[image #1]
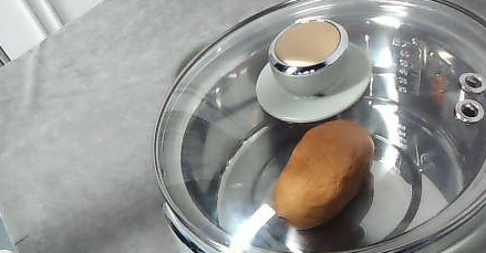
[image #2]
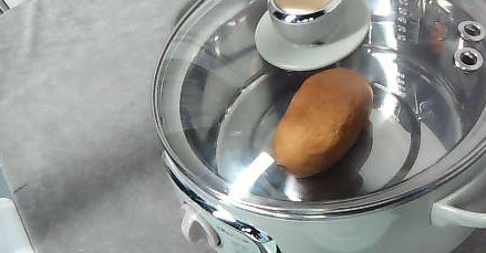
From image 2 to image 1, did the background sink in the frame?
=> yes
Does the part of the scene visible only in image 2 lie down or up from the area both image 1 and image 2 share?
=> down
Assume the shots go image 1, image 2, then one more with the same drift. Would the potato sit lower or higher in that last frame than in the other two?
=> higher
